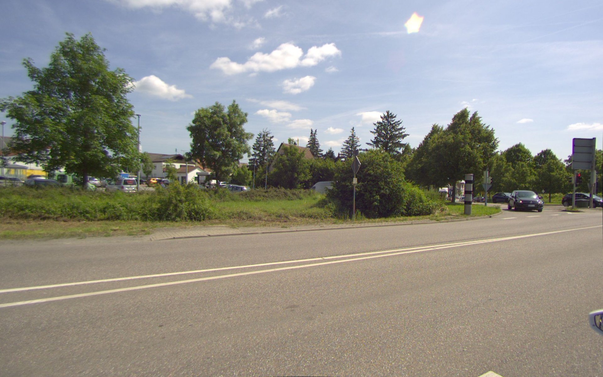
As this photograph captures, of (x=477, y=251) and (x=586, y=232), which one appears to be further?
(x=586, y=232)

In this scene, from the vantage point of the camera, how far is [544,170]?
6231 cm

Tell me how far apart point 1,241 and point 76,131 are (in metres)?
12.5

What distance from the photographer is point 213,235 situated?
9118mm

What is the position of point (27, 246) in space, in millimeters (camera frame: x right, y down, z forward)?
(-6356, 1238, 7124)

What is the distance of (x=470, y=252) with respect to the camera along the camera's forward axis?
749cm

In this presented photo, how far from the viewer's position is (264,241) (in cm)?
862

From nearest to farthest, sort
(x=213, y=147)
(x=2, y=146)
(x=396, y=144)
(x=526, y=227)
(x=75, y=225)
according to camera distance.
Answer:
(x=75, y=225) < (x=526, y=227) < (x=2, y=146) < (x=213, y=147) < (x=396, y=144)

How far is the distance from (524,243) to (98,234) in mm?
12189

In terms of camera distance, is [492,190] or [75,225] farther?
[492,190]

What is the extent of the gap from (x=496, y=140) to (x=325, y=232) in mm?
29571

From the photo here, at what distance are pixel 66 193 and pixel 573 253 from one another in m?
20.4

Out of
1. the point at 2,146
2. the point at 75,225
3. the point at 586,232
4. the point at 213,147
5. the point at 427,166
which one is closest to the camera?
the point at 75,225

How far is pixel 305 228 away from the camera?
10961mm

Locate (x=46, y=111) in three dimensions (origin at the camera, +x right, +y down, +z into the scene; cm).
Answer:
(-1433, -424, 1718)

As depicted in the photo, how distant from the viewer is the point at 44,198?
14.9 meters

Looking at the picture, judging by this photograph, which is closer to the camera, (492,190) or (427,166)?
(427,166)

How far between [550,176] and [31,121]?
77.8 m

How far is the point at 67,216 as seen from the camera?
12485 mm

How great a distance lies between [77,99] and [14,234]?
460 inches

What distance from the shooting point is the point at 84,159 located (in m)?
17.2

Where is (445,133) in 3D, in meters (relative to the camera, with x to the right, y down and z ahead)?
(14.96, -5.78, 32.60)

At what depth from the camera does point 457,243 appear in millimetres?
8498
